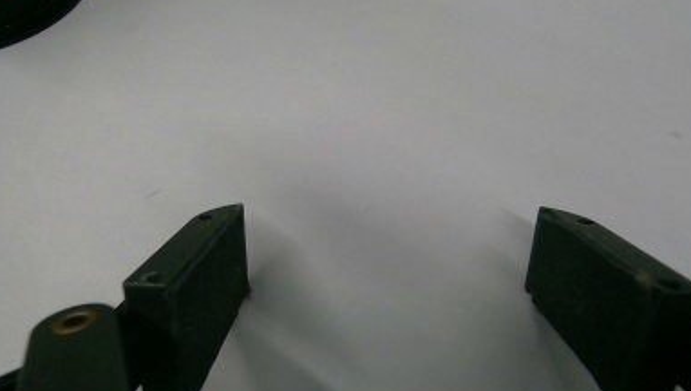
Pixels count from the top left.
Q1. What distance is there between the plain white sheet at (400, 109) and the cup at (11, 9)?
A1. ~0.153 meters

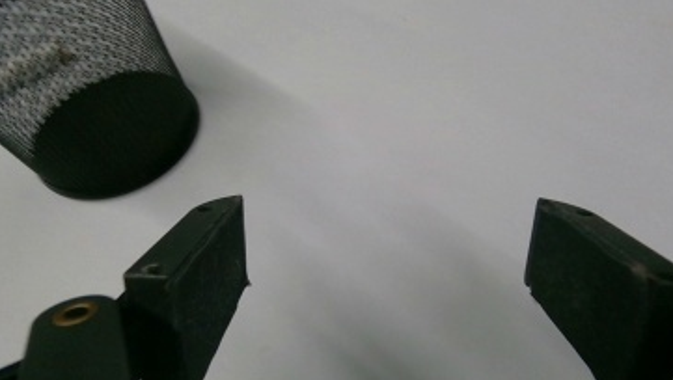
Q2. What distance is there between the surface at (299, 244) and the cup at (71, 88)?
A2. ~0.108 meters

